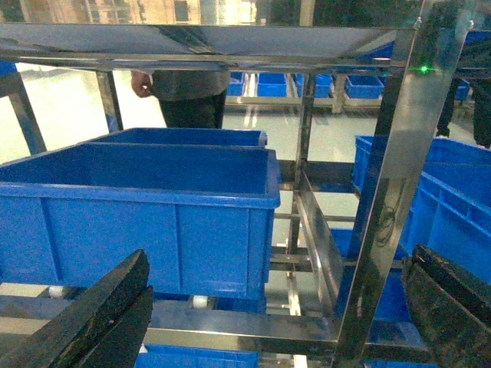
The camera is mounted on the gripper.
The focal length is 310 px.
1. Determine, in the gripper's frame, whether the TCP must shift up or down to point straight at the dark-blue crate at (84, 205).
down
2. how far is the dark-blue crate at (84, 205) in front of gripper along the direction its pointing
285 millimeters
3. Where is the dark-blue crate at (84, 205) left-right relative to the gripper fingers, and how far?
left by 238 millimeters
